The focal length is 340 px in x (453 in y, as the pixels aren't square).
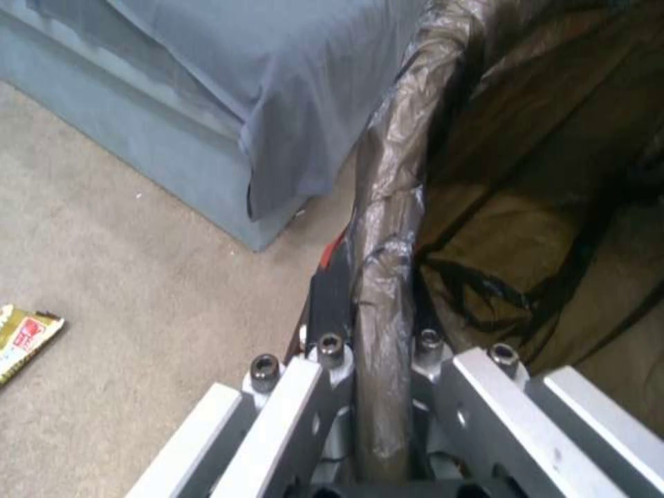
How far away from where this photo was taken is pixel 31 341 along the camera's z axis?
1.555 feet

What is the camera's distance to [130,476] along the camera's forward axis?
418 mm

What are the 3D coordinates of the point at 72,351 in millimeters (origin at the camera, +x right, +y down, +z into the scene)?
(-371, 105, 489)

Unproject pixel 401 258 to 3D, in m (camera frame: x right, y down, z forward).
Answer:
(0.022, 0.001, 0.106)

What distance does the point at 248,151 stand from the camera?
45.5 cm

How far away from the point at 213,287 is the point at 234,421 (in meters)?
0.549

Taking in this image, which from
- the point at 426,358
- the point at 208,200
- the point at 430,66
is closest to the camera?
the point at 426,358

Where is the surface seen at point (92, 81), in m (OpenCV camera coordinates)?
(-0.449, -0.247, 0.641)

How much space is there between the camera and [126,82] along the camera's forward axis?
0.577 meters

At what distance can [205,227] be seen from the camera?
0.672 meters

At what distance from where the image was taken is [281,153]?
495 mm

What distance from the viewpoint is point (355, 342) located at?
4.10 inches

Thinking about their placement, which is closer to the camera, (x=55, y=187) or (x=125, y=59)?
(x=125, y=59)

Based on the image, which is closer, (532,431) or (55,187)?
(532,431)

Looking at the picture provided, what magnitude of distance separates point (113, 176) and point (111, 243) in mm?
159

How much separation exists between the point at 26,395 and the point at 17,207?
322mm

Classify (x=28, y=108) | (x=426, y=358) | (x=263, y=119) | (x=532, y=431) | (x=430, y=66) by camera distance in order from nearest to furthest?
(x=532, y=431)
(x=426, y=358)
(x=430, y=66)
(x=263, y=119)
(x=28, y=108)

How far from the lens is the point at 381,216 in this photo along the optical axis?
110 mm

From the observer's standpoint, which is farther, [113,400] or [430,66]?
[113,400]

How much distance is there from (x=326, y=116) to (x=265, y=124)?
0.454 feet

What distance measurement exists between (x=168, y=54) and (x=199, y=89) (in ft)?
0.191

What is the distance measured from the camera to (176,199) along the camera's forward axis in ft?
2.297

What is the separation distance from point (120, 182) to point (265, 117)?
436mm
